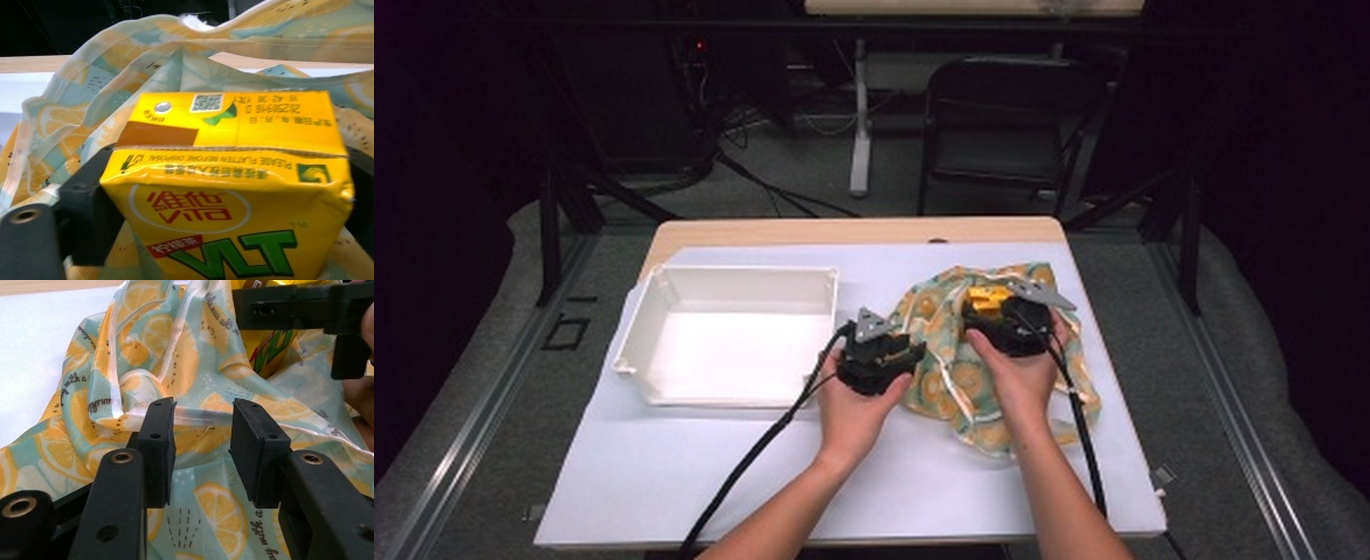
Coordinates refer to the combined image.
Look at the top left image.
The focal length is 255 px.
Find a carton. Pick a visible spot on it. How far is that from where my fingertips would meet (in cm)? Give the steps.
Where the fingertips would meet: at (224, 154), depth ≈ 11.2 cm
Carton: at (231, 175), depth ≈ 5.7 cm
Forward = object depth - fingertip depth = 5.7 - 11.2 = -5.5 cm
Right of the fingertips ≈ -0.3 cm
Down from the fingertips ≈ 0.1 cm
Distance = sqrt(forward^2 + right^2 + down^2) = sqrt((-5.5)^2 + (-0.3)^2 + 0.1^2) = 5.5 cm
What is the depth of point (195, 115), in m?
0.073
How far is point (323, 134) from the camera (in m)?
0.064
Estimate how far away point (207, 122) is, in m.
0.070
